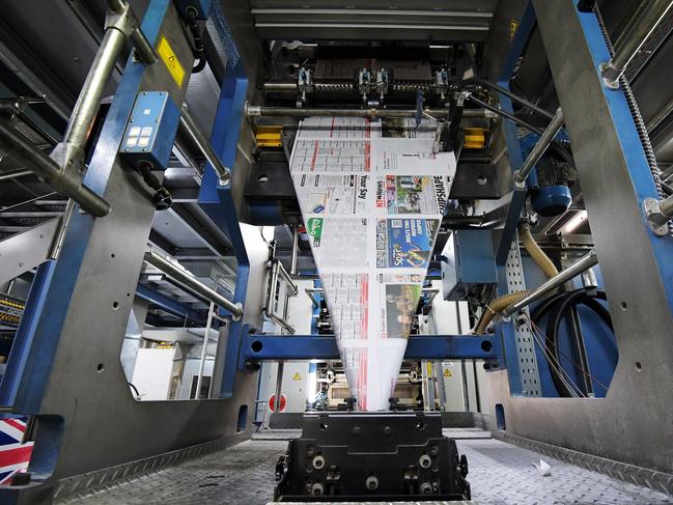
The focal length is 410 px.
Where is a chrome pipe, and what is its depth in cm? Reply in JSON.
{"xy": [353, 112], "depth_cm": 190.0}
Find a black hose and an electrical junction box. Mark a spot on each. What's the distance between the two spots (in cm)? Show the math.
Black hose: at (555, 325), depth ≈ 196.4 cm
Electrical junction box: at (150, 130), depth ≈ 109.4 cm
Difference in the image plane ≈ 168.5 cm
Depth difference = 196.4 - 109.4 = 87.0 cm
Total distance = √(difference in the image plane² + depth difference²) = √(168.5² + 87.0²) = 189.6 cm
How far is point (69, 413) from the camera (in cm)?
90.4
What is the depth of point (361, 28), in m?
2.016
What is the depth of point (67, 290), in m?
0.921
